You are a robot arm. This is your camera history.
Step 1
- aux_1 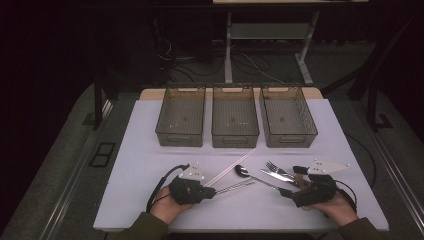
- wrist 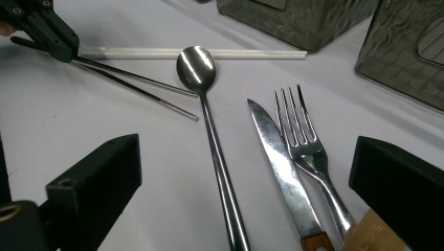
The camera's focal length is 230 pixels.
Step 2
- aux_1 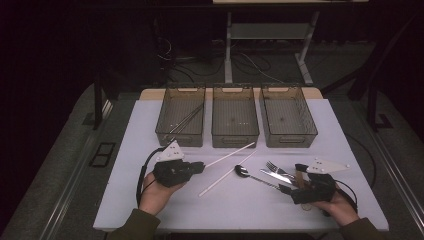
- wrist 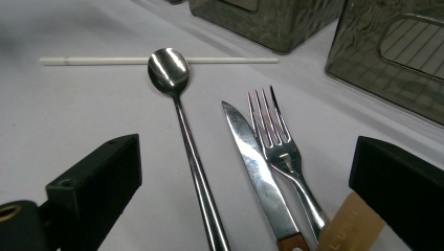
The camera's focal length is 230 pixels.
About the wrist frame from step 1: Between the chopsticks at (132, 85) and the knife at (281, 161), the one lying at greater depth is the chopsticks.
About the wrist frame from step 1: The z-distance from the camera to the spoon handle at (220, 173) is 14.7cm.
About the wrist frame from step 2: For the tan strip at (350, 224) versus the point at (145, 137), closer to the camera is the tan strip at (350, 224).
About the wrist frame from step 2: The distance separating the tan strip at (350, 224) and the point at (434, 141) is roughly 10.0cm.
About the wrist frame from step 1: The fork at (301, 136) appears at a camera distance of 15.7cm.
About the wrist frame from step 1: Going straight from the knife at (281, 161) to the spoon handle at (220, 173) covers 4.0cm.
